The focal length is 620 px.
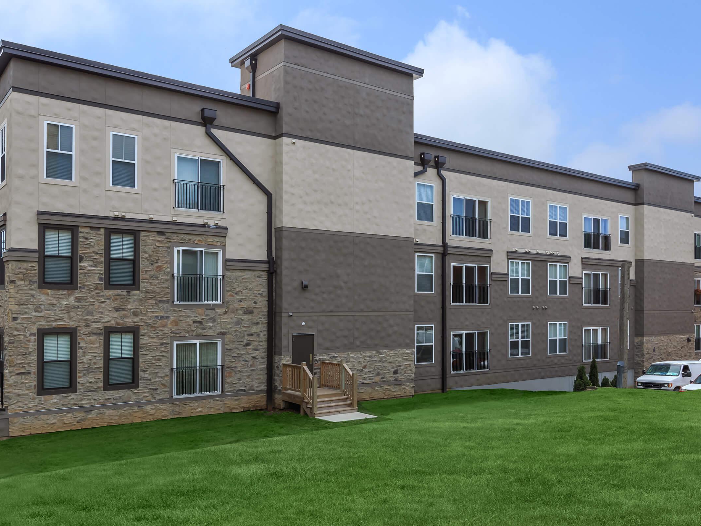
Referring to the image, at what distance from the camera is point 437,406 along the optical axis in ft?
73.8

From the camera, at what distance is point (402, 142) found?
24907 millimetres

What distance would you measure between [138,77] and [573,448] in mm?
16124

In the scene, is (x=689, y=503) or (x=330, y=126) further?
(x=330, y=126)

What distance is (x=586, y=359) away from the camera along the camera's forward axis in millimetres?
33255

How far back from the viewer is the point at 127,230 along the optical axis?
19.1 m

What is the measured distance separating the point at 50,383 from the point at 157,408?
3.23 m

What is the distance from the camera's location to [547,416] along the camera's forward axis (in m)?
17.0

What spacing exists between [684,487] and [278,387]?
555 inches

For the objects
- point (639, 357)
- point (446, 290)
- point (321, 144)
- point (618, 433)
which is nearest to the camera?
point (618, 433)

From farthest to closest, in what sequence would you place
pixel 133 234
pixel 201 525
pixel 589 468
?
pixel 133 234
pixel 589 468
pixel 201 525

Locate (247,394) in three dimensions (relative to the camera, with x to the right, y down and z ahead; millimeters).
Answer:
(-3520, 4491, 21208)

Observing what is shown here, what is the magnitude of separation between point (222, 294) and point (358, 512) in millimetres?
12684

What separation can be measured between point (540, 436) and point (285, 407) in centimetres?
1009

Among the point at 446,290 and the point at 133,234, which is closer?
the point at 133,234

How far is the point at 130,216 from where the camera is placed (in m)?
19.1

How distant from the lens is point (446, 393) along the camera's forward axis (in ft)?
85.4

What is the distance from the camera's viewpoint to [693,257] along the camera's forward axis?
39952 mm

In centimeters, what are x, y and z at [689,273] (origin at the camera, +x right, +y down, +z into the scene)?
(2133, 63, 3917)

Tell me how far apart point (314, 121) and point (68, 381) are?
11.9 m

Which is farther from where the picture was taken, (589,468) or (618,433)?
(618,433)

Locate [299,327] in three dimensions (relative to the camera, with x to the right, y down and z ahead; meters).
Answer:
(-1.80, 2.29, 21.86)

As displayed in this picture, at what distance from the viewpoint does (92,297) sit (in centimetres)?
1835
